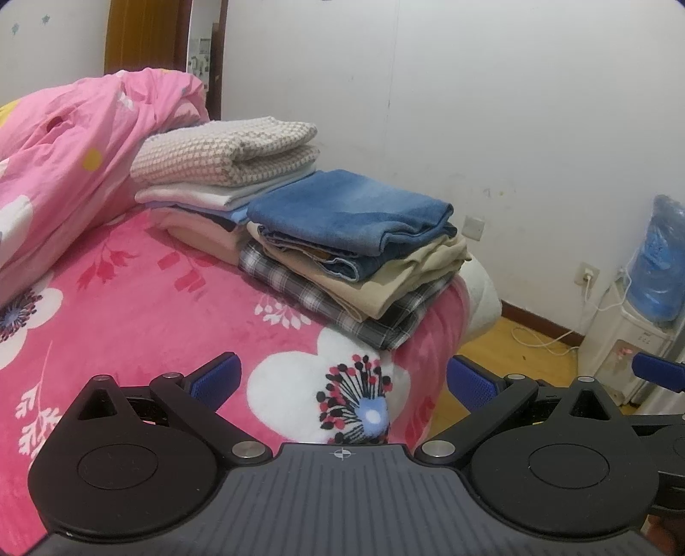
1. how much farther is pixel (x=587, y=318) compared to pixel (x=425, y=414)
54.1 cm
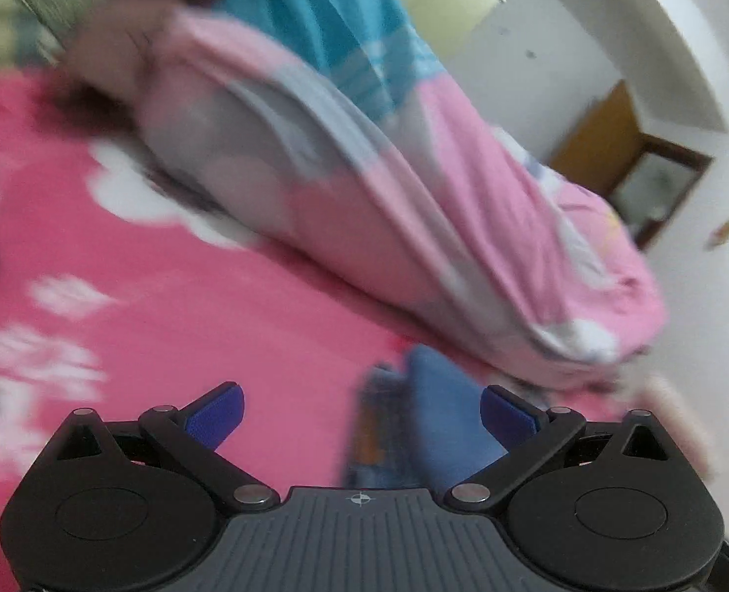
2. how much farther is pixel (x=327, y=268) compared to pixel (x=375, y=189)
8.1 cm
